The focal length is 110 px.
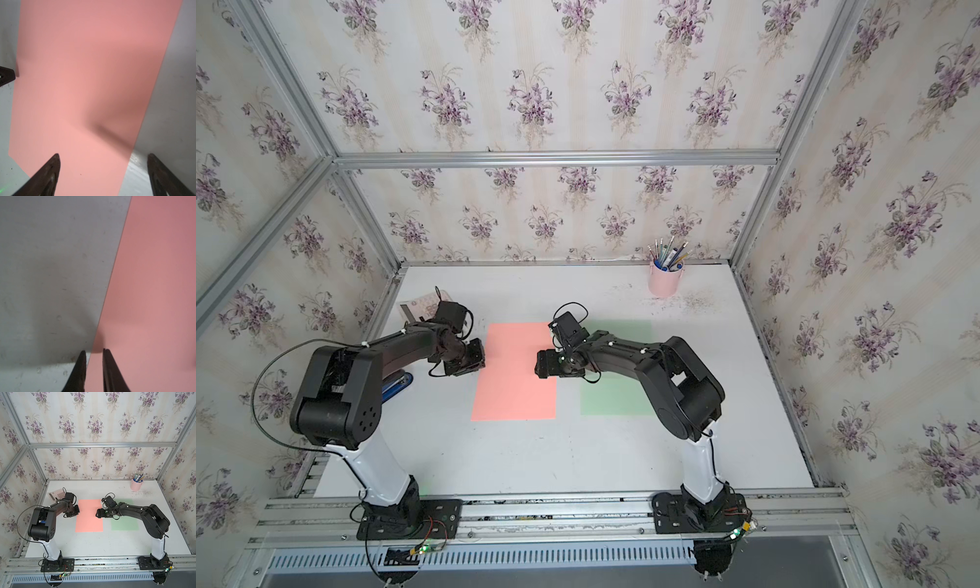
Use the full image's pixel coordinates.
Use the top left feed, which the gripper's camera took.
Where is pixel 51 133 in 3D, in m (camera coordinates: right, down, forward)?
(-0.064, 0.046, 0.154)

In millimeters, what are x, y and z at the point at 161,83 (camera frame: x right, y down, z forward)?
(51, -11, 87)

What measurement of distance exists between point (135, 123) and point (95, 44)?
8.1cm

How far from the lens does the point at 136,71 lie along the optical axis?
9.4cm

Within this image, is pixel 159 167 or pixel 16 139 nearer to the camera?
pixel 159 167

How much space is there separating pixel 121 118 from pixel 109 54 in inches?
2.27

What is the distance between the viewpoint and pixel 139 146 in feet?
0.330

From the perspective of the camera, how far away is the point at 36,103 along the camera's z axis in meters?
0.161

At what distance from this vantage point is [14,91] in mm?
187

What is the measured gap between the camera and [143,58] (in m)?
0.090

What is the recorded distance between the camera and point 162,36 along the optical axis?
8.3 cm

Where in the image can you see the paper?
(88, 76)

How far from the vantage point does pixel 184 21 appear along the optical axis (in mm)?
76

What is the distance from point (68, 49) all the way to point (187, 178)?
0.156 m

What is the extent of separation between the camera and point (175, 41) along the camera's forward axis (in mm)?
80

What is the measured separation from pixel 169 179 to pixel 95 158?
0.253ft

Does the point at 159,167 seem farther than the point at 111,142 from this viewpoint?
No

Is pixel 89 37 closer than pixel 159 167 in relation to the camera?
No
